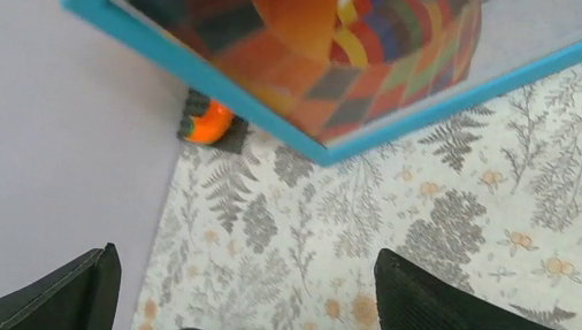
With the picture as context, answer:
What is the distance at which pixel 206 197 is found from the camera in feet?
2.25

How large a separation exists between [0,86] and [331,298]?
0.43 metres

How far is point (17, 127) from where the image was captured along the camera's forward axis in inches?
21.30

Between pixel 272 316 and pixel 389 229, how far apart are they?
0.18m

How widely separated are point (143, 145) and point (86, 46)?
157mm

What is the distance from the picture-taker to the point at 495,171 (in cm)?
47.4

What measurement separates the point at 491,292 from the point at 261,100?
27.0cm

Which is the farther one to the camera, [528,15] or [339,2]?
[528,15]

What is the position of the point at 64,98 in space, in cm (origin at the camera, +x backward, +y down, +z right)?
(-58.1, -8.1, -27.4)

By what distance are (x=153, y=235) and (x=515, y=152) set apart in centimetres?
50.5

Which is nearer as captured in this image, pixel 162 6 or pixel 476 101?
pixel 162 6

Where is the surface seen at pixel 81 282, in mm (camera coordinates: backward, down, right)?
(-110, 27, -49)

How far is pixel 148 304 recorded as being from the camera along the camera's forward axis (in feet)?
2.34

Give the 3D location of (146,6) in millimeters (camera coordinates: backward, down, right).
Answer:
(-327, -105, -96)

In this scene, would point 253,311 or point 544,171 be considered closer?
point 544,171

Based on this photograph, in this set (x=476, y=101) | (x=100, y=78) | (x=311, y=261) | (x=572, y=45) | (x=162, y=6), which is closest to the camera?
(x=162, y=6)

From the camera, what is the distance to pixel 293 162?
0.61 m

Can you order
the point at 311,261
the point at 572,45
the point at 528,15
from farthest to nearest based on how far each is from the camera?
the point at 311,261 > the point at 572,45 > the point at 528,15

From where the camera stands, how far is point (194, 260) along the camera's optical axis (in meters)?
0.68

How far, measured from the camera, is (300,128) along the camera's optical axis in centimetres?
50.7

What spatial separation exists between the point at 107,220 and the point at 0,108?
208mm

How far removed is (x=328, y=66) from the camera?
1.414ft

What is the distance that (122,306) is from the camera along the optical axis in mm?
714
